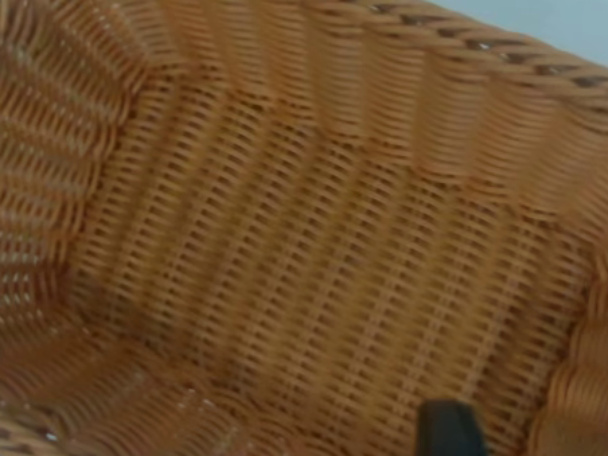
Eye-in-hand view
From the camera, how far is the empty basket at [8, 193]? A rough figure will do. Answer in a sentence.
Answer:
Relative to the camera, the empty basket at [8, 193] sits at a depth of 35 cm.
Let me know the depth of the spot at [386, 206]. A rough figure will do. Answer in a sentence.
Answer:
The spot at [386, 206] lies at roughly 36 cm from the camera.
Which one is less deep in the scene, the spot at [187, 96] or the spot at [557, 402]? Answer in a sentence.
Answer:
Of the spot at [187, 96] and the spot at [557, 402], the camera is closer to the spot at [557, 402].
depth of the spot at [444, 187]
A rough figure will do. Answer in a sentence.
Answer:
The z-distance from the camera to the spot at [444, 187] is 35 cm.
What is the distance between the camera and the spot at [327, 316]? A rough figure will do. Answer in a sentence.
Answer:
The camera depth at the spot at [327, 316] is 35 cm.
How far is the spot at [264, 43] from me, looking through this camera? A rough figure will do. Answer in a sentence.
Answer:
The distance between the lens and the spot at [264, 43] is 34 cm.
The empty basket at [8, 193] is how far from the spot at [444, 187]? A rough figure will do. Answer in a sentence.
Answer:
In the real scene, the spot at [444, 187] and the empty basket at [8, 193] are separated by 19 cm, point to point.
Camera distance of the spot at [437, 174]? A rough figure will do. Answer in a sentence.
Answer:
The camera sees the spot at [437, 174] at a depth of 35 cm.
